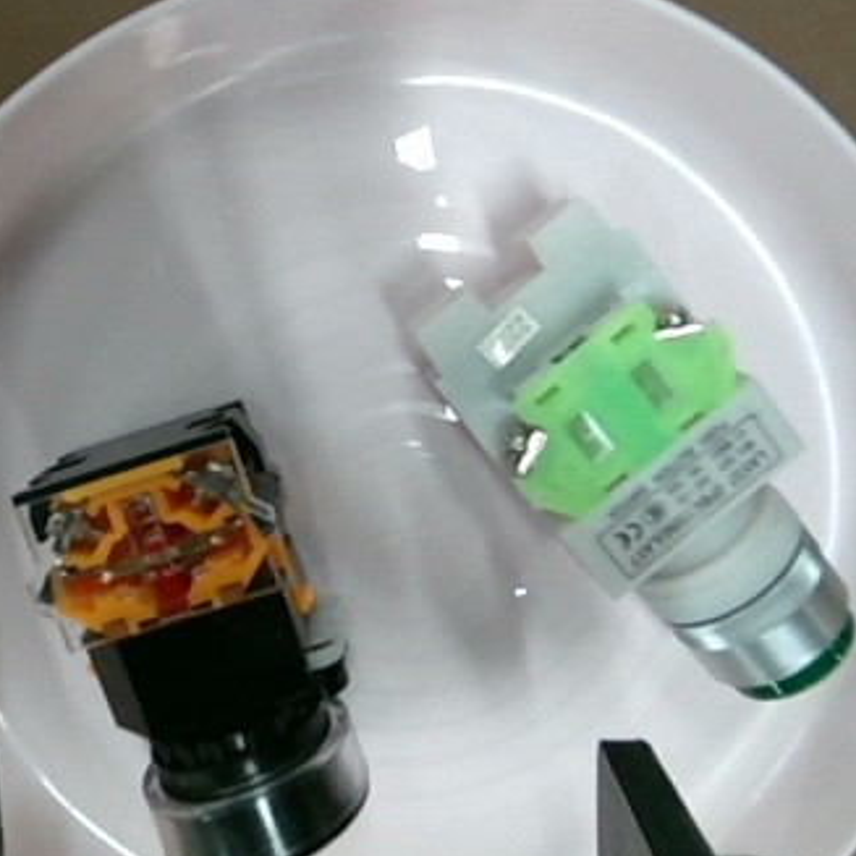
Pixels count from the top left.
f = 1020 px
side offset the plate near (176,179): Left by 1.8 centimeters.
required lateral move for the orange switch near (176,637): Left.
